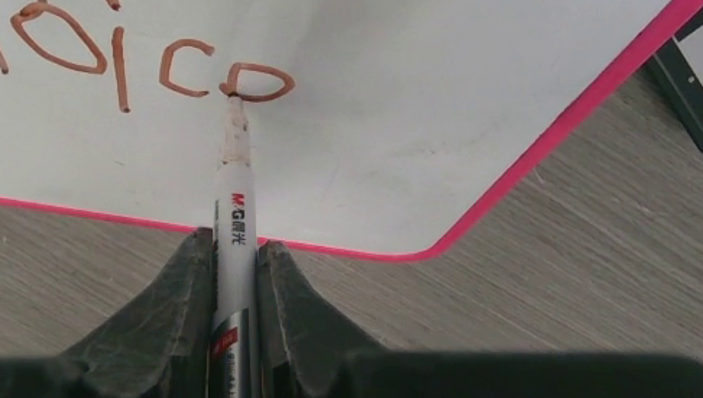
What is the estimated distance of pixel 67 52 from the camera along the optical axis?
168mm

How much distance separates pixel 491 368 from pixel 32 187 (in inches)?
10.11

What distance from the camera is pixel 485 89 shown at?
184mm

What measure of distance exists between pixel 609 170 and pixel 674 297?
8.1cm

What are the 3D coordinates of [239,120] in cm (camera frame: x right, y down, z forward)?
(-3.1, -2.2, 17.1)

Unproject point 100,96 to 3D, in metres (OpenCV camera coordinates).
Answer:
(-0.079, -0.032, 0.187)

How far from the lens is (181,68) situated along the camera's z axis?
6.54 inches

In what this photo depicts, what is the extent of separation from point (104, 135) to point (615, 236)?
0.26 m

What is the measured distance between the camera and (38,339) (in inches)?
12.00

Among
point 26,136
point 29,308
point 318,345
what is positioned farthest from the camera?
point 29,308

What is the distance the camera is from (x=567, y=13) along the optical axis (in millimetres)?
157

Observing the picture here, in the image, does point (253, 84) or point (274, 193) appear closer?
point (253, 84)

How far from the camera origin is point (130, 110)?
19.4 centimetres

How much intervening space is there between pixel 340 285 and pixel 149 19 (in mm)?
198

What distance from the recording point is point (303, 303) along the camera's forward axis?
0.10 m

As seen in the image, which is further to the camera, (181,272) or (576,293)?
(576,293)

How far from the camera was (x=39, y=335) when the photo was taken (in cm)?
30.5
